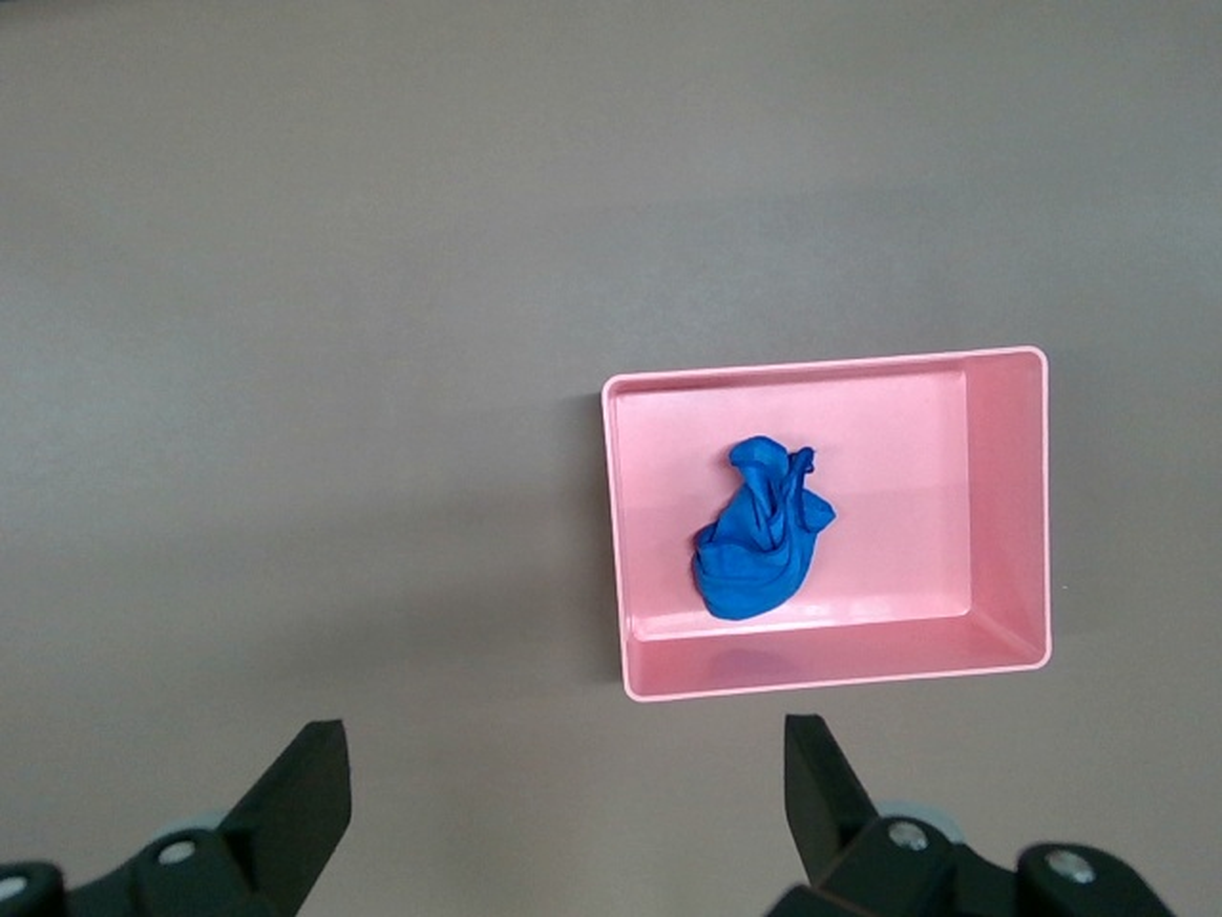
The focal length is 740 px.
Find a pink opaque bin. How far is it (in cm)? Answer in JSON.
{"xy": [927, 583], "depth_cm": 64.2}
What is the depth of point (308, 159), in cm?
59.6
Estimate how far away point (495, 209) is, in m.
0.60
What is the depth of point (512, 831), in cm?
65.9
